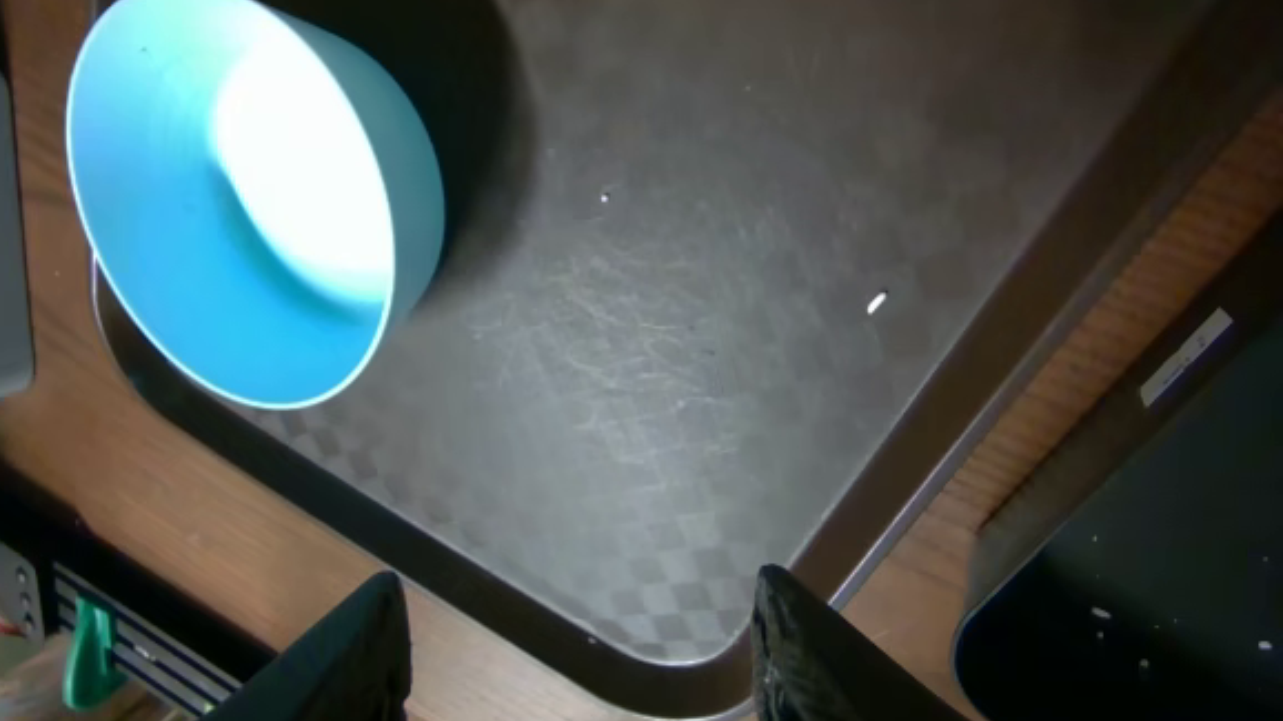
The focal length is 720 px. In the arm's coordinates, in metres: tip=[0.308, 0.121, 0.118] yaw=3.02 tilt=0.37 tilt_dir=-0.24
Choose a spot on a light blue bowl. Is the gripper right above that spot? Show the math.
Light blue bowl: pixel (254, 169)
Spot straight below the gripper: (733, 332)
Error right in the image ≈ -0.169 m
Error up in the image ≈ 0.038 m
Image right, in the arm's axes = (cos(yaw), sin(yaw)) = (cos(3.02), sin(3.02)) = (-0.993, 0.121)
Image up, in the arm's axes = (-sin(yaw), cos(yaw)) = (-0.121, -0.993)
Move = error right × image right + error up × image up = -0.169 × (-0.993, 0.121) + 0.038 × (-0.121, -0.993) = (0.163, -0.058) m
Target = tip + move = (0.308, 0.121) + (0.163, -0.058) = (0.471, 0.063) m
Distance to move = √(0.163² + (-0.058)²) = 0.173 m
Lined up (within 0.02 m)? 0.173 ≥ 0.02, so no
